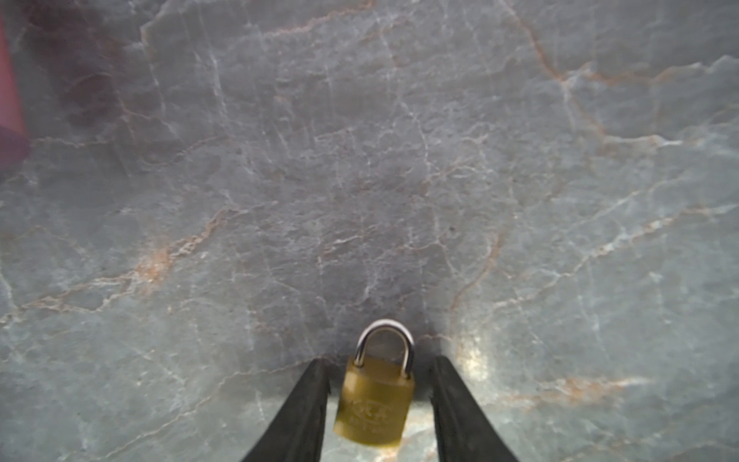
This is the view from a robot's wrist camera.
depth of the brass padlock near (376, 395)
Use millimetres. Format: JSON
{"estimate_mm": 88}
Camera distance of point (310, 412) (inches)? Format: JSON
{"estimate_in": 2.9}
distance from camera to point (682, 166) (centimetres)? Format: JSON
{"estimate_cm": 8.5}
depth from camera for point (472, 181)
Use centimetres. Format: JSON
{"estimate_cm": 8.8}
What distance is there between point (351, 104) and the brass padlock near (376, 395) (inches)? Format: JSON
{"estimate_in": 3.6}
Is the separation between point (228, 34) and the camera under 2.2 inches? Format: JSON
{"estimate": false}
